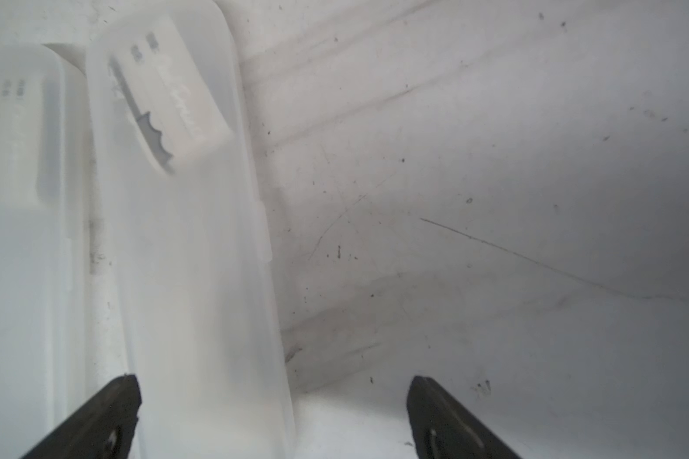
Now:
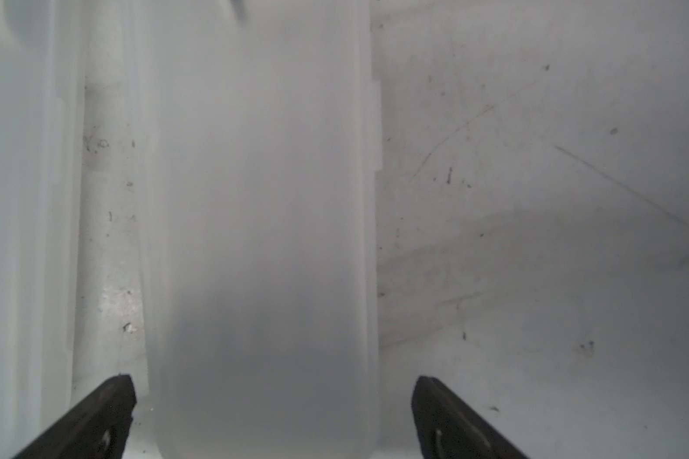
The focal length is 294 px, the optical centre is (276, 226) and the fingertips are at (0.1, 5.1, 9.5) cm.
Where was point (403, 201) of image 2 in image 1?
[306, 275]
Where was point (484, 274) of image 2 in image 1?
[380, 327]
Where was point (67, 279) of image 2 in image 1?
[84, 352]
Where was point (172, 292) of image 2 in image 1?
[144, 360]
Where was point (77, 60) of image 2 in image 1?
[82, 206]
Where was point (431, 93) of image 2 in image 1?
[315, 192]
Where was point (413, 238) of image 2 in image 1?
[317, 303]
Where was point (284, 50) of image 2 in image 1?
[201, 187]
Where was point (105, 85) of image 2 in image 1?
[101, 219]
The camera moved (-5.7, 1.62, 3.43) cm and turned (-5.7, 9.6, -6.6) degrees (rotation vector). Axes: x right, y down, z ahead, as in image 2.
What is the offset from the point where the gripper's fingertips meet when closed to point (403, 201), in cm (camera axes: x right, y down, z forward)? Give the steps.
Same point in image 1: (306, 275)
Lens distortion: small
Corrected for the turn = (306, 275) rotated by (5.7, -9.6, 6.6) degrees = (253, 246)
Parallax in x = 253 − 403 = -150 px
Pixels from centre = 253 − 276 = -23 px
Depth = (focal length × move right − pixels from centre × move ahead) ÷ parallax = (294 × (-5.7) − (-23) × 3.43) ÷ (-150) = (-1675.8 − (-78.89)) ÷ (-150) = -1596.91 ÷ (-150) = 10.6 cm
Right of the camera = (x − centre x) × depth ÷ focal length = (403 − 276) × 10.6 ÷ 294 = 4.6 cm
Down from the camera = (y − centre y) × depth ÷ focal length = (201 − 226) × 10.6 ÷ 294 = -0.9 cm
From the fingertips = (right, down, depth) − fingertips = (4.6, -0.9, 10.6) − (0.1, 5.1, 9.5) = (4.5, -6.0, 1.1) cm
Between the fingers? no
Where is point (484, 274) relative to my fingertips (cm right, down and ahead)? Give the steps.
Same point in image 1: (380, 327)
Lens distortion: small
Corrected for the turn = (380, 327) rotated by (5.7, -9.6, 6.6) degrees = (315, 300)
Parallax in x = 315 − 484 = -169 px
Pixels from centre = 315 − 276 = 39 px
Depth = (focal length × move right − pixels from centre × move ahead) ÷ parallax = (294 × (-5.7) − 39 × 3.43) ÷ (-169) = (-1675.8 − 133.77) ÷ (-169) = -1809.57 ÷ (-169) = 10.7 cm
Right of the camera = (x − centre x) × depth ÷ focal length = (484 − 276) × 10.7 ÷ 294 = 7.6 cm
Down from the camera = (y − centre y) × depth ÷ focal length = (274 − 226) × 10.7 ÷ 294 = 1.7 cm
From the fingertips = (right, down, depth) − fingertips = (7.6, 1.7, 10.7) − (0.1, 5.1, 9.5) = (7.5, -3.4, 1.2) cm
Between the fingers? no
